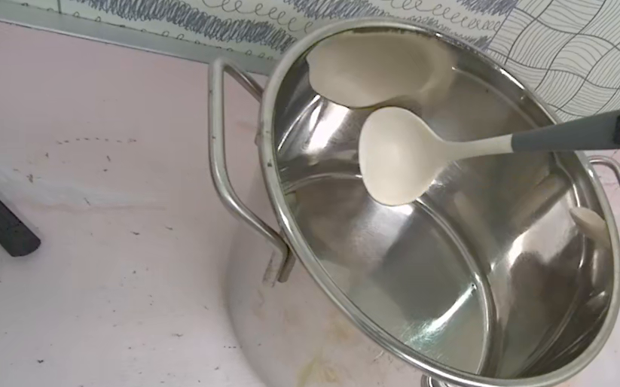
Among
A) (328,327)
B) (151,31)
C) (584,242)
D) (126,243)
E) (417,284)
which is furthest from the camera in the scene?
(151,31)

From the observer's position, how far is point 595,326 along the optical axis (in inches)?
11.65

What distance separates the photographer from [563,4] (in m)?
0.556

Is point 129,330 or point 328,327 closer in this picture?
point 328,327

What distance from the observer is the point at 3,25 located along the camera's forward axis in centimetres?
50.2

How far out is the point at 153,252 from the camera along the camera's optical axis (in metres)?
0.423

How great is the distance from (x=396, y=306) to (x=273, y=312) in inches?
6.25

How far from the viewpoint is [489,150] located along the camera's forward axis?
1.183ft

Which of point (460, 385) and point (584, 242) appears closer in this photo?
point (460, 385)

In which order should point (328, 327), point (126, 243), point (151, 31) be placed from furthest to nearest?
point (151, 31) > point (126, 243) > point (328, 327)

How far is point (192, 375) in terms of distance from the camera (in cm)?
37.8

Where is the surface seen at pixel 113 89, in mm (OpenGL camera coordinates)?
(-152, 75, -496)

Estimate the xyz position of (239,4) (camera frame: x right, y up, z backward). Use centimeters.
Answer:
(-5.6, 16.3, -54.4)

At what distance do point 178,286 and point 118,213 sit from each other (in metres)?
0.069

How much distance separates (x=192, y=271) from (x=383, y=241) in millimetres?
167

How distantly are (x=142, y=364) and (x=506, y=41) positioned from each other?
493 millimetres

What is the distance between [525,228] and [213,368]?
0.283 metres

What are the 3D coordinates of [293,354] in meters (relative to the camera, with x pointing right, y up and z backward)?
(-0.009, -0.096, -0.327)

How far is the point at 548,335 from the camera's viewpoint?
358mm

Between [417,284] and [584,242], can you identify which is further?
[417,284]

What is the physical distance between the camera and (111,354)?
0.376 meters

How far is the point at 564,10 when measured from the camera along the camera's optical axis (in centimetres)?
56.0

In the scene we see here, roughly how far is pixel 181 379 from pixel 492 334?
0.268 m
